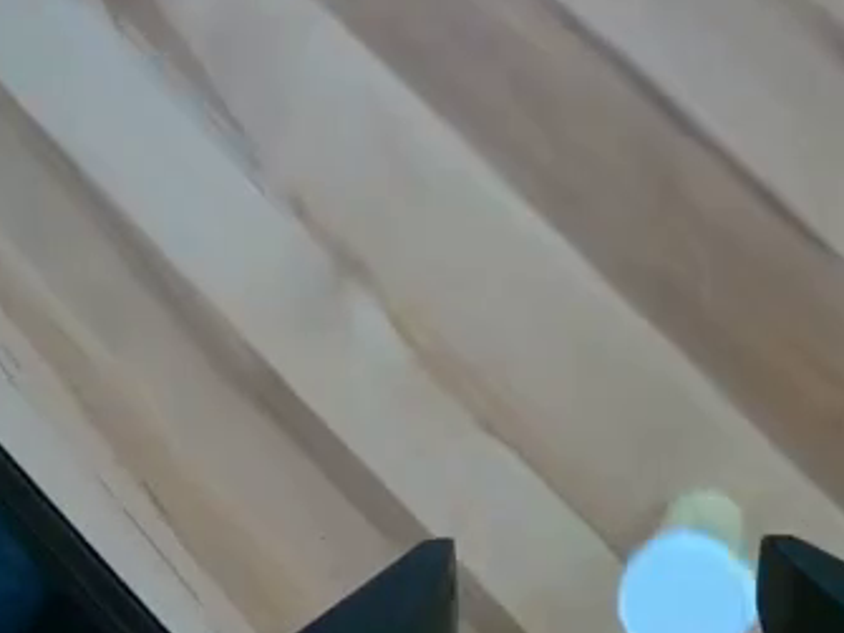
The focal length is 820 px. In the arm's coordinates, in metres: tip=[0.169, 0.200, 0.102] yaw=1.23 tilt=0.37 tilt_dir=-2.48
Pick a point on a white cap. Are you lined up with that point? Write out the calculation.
White cap: pixel (686, 596)
Where the gripper would land: (718, 434)
Offset right in the image: about 0.000 m
Offset up in the image: about -0.024 m
Image right, in the arm's axes = (cos(yaw), sin(yaw)) = (cos(1.23), sin(1.23)) = (0.334, 0.942)
Image up, in the arm's axes = (-sin(yaw), cos(yaw)) = (-0.942, 0.334)
Move = offset right * image right + offset up * image up = 0.000 * (0.334, 0.942) + (-0.024) * (-0.942, 0.334) = (0.023, -0.008) m
Target = tip + move = (0.169, 0.200) + (0.023, -0.008) = (0.192, 0.192) m
Distance to move = sqrt(0.023^2 + (-0.008)^2) = 0.024 m
Lined up (within 0.02 m)? 0.024 >= 0.02, so no
